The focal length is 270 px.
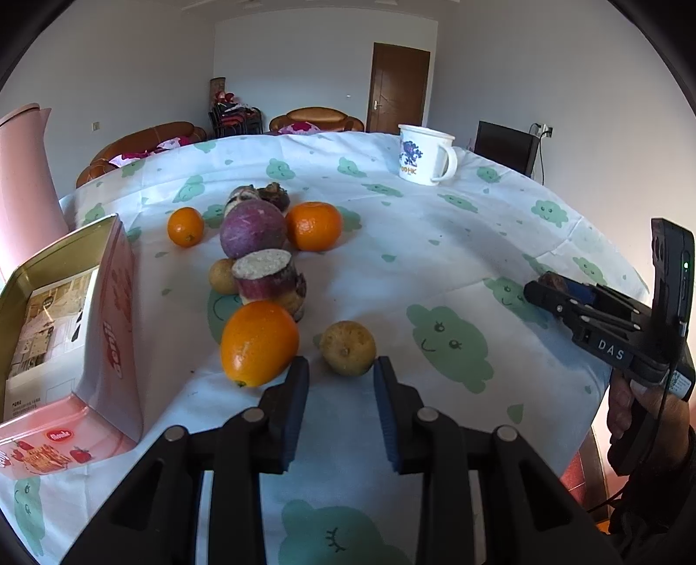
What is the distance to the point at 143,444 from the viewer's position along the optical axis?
0.079m

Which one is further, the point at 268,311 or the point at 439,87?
the point at 439,87

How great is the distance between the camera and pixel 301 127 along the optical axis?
3068 mm

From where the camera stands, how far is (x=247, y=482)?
0.046m

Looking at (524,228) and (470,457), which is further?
(524,228)

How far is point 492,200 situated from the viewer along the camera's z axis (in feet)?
1.278

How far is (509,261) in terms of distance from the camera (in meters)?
0.239

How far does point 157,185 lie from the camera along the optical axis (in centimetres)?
31.1

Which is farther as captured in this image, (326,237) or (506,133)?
(506,133)

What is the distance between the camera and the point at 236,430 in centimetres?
6.4

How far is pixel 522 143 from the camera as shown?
113.6 cm

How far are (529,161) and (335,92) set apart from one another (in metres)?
3.441

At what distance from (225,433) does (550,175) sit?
1666mm

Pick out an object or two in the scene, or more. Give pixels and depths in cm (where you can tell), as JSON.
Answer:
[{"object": "dimpled mandarin", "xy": [314, 226], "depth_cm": 19.8}, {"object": "dull yellow-brown round fruit", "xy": [348, 348], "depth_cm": 11.4}, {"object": "round purple fruit", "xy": [252, 228], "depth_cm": 16.2}, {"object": "open tin box", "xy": [65, 331]}, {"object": "smaller orange", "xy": [185, 226], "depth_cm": 19.9}]

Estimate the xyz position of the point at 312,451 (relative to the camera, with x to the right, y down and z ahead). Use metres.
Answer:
(-0.014, 0.070, 0.094)

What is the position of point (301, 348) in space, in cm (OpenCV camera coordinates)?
(-2.5, 3.5, 13.8)

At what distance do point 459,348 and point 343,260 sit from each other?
10.9 centimetres

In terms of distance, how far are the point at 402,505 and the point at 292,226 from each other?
0.625 ft
